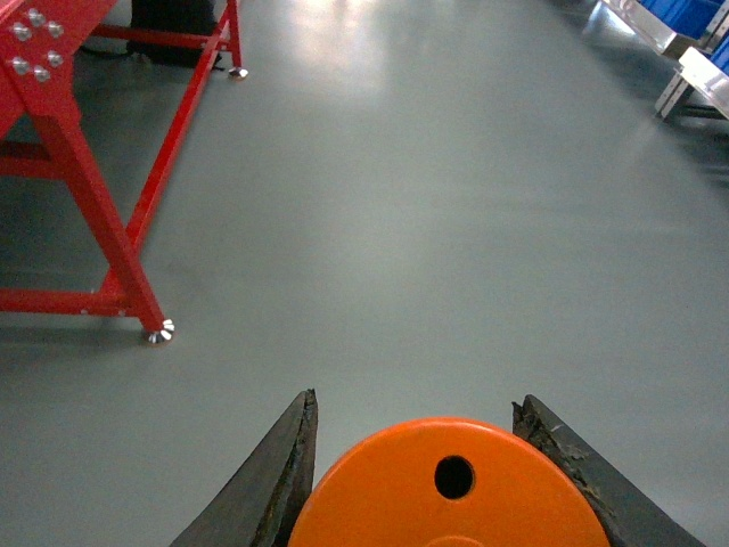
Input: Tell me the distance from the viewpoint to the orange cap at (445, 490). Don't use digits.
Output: Sixty-nine millimetres.
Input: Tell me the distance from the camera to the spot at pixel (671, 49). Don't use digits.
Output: Two thousand one hundred ninety-three millimetres.
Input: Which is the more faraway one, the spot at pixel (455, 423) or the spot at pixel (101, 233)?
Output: The spot at pixel (101, 233).
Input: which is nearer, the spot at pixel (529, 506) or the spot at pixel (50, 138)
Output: The spot at pixel (529, 506).
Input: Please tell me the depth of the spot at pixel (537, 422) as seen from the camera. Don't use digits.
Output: Seventy-eight millimetres.
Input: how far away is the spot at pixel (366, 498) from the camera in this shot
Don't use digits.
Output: Sixty-six millimetres.
